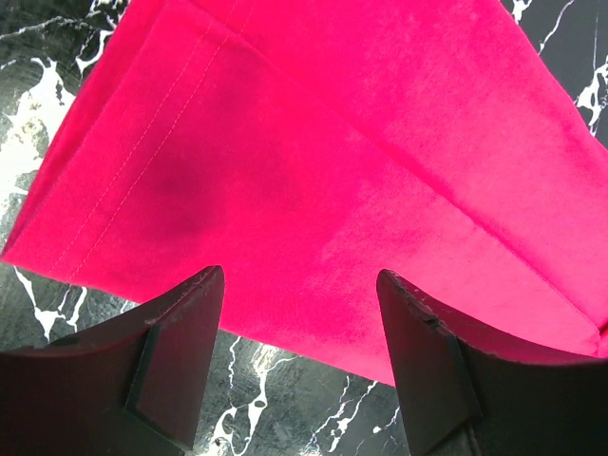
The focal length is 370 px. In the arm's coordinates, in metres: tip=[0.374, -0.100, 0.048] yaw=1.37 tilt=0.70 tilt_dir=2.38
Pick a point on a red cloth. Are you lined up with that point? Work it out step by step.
Red cloth: pixel (332, 142)
Going straight down, the gripper lands at: (272, 252)
Gap right in the picture: about 0.029 m
Gap up in the picture: about 0.052 m
Picture right, in the arm's axes = (cos(yaw), sin(yaw)) = (cos(1.37), sin(1.37)) = (0.199, 0.980)
Picture up, in the arm's axes = (-sin(yaw), cos(yaw)) = (-0.980, 0.199)
Move = gap right * picture right + gap up * picture up = 0.029 * (0.199, 0.980) + 0.052 * (-0.980, 0.199) = (-0.045, 0.039) m
New position = tip + move = (0.374, -0.100) + (-0.045, 0.039) = (0.329, -0.061) m
Length of the move = sqrt((-0.045)^2 + 0.039^2) = 0.060 m
Lined up (within 0.02 m)? 0.060 >= 0.02, so no
